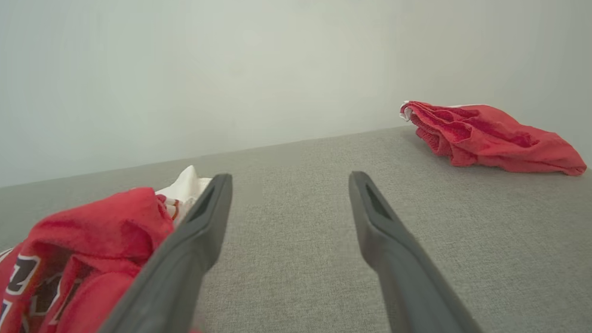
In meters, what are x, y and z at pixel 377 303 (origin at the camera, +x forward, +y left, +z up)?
(0.203, -0.058, -0.096)

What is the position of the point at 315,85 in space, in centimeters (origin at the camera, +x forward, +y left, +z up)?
(60.1, -4.0, 16.6)

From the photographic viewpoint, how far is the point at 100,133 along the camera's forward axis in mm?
636

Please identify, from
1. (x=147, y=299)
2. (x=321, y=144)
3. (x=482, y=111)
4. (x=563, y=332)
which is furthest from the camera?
(x=321, y=144)

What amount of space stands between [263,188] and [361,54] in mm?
376

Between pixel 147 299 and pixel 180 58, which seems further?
pixel 180 58

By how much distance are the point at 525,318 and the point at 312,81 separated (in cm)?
51.3

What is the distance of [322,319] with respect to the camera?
20.0 cm

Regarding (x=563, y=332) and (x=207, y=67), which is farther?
(x=207, y=67)

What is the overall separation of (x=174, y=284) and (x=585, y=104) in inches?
34.44

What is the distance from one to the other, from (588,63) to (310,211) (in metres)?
0.71

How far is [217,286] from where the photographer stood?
232mm

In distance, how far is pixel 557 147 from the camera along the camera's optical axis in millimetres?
295

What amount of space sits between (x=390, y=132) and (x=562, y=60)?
0.44 meters

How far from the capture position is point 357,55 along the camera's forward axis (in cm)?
57.9

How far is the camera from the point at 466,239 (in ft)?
0.79

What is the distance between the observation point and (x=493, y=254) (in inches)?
8.79

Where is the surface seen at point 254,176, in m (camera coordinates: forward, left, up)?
(0.380, 0.053, -0.012)

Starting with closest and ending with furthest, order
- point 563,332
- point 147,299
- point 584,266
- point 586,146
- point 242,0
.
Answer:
1. point 147,299
2. point 563,332
3. point 584,266
4. point 242,0
5. point 586,146

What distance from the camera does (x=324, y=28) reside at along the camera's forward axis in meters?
0.56

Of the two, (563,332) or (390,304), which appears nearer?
(390,304)

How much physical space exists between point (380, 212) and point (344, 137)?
387 mm

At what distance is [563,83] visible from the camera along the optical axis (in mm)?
596
